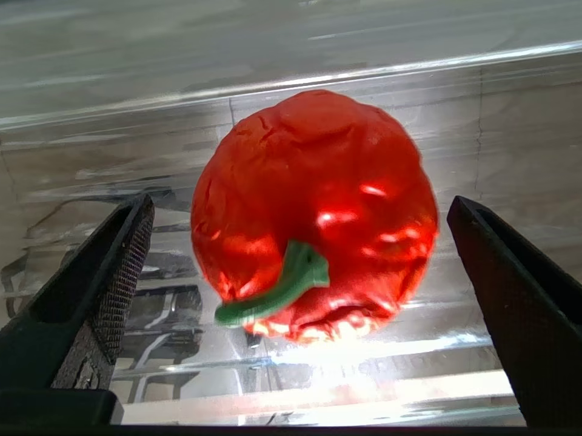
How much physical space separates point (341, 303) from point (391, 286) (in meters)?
0.01

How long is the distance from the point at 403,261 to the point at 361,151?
0.102 feet

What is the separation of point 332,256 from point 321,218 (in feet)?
0.03

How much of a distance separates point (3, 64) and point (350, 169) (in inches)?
6.96

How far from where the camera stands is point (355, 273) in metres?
0.10

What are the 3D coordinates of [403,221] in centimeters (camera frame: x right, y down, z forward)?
(2.9, 0.1, 10.2)

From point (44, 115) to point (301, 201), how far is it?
15.1 cm

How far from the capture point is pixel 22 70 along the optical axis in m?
0.17

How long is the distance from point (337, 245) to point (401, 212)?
19 mm

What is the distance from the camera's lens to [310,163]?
9.6 cm

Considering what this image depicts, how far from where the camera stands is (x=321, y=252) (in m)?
0.10

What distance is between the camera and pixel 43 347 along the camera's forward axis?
64 millimetres

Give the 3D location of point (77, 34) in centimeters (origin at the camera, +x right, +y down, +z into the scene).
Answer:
(-9.7, -8.3, 17.0)

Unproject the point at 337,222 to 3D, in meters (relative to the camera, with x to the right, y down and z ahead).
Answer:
(0.011, 0.001, 0.098)

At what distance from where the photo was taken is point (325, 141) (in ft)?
0.32

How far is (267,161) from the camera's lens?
9.9 cm

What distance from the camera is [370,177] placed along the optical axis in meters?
0.10

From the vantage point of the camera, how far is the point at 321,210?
0.315 feet
